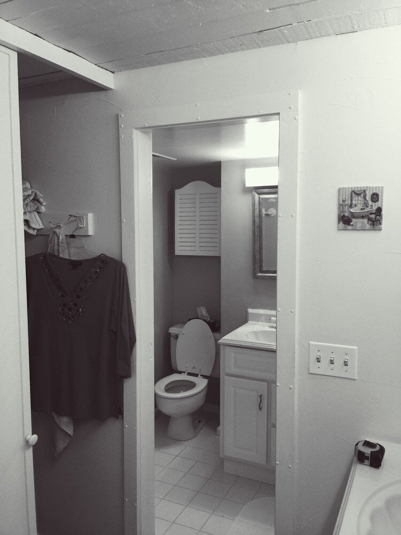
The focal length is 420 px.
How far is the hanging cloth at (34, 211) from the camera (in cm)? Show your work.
Edge pixels: (27, 181), (29, 234)
Actual size: about 23.8 cm
Size in the image = sqrt((29 - 27)^2 + (234 - 181)^2) = 53 px
Distance from the camera = focal length * actual size / size in the image = 420 * 23.8 / 53 = 188.6 cm
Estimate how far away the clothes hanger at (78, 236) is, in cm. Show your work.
Edge pixels: (78, 213), (82, 259)
Actual size: about 20.8 cm
Size in the image = sqrt((82 - 78)^2 + (259 - 213)^2) = 46 px
Distance from the camera = focal length * actual size / size in the image = 420 * 20.8 / 46 = 189.9 cm
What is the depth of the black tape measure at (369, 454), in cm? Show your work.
Edge pixels: (354, 449), (383, 457)
Actual size: about 9.7 cm
Size in the image = sqrt((383 - 354)^2 + (457 - 449)^2) = 30 px
Distance from the camera = focal length * actual size / size in the image = 420 * 9.7 / 30 = 135.8 cm
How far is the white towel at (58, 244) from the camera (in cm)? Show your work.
Edge pixels: (59, 227), (59, 256)
Actual size: about 13.1 cm
Size in the image = 256 - 227 = 29 px
Distance from the camera = focal length * actual size / size in the image = 420 * 13.1 / 29 = 189.7 cm
